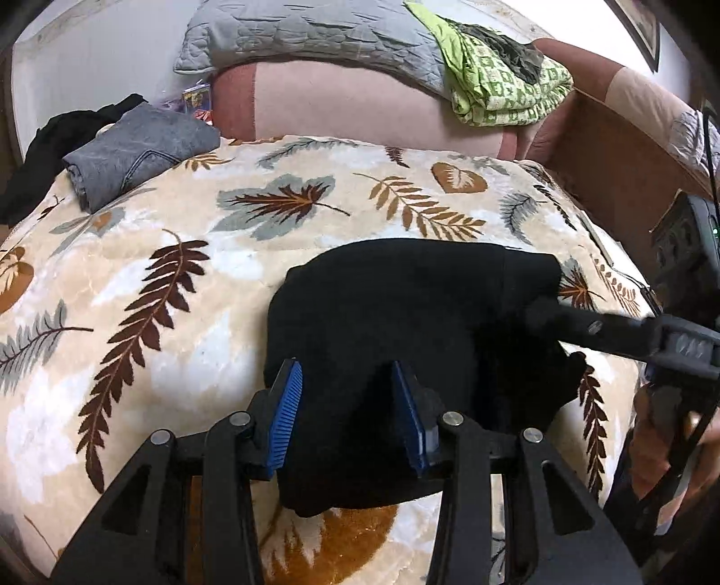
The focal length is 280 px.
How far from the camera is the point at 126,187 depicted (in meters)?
0.269

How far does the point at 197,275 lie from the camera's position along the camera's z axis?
210 mm

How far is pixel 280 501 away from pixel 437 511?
88 millimetres

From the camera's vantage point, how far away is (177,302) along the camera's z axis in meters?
0.189

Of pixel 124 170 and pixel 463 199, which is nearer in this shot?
pixel 124 170

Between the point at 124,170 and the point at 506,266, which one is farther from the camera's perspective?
the point at 124,170

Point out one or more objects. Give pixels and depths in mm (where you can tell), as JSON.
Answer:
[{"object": "grey quilt", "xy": [314, 35]}, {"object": "folded grey garment", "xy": [134, 152], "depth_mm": 272}, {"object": "green cloth", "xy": [500, 85], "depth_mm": 410}, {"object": "black pants", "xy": [405, 324], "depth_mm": 141}, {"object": "black garment", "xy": [49, 149]}, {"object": "pink headboard", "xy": [341, 107], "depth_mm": 475}]

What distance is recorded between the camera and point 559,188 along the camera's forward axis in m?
0.560

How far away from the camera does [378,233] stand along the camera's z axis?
0.923ft

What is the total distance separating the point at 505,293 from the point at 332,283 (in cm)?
10.3

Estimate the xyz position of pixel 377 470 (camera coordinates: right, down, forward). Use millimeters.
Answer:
(14, 78, 105)

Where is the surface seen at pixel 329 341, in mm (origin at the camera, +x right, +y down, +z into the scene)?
(-8, 24, 138)

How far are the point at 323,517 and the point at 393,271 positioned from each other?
142 millimetres

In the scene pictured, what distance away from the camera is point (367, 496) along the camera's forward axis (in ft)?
0.340

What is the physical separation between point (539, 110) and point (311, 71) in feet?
2.018

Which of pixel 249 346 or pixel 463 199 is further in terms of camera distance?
pixel 463 199

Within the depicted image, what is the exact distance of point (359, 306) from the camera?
146mm

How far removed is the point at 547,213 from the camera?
0.403 meters
